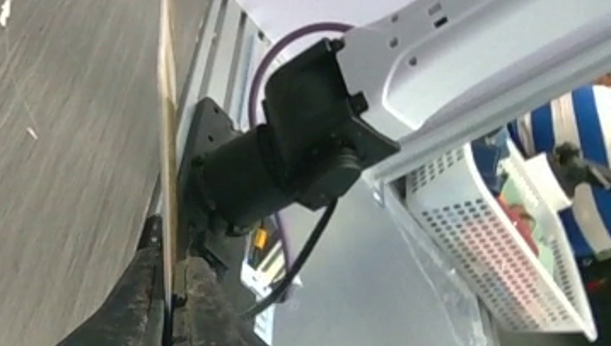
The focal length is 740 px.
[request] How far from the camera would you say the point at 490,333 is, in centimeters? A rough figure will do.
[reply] ~100 centimeters.
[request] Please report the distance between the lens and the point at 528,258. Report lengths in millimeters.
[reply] ~977 millimeters.
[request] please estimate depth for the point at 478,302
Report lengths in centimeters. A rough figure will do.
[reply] ~102 centimeters.
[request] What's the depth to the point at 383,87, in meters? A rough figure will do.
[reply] ~0.45 meters.
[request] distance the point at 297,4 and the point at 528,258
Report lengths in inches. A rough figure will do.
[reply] ~17 inches.
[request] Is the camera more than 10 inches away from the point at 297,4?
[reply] Yes.
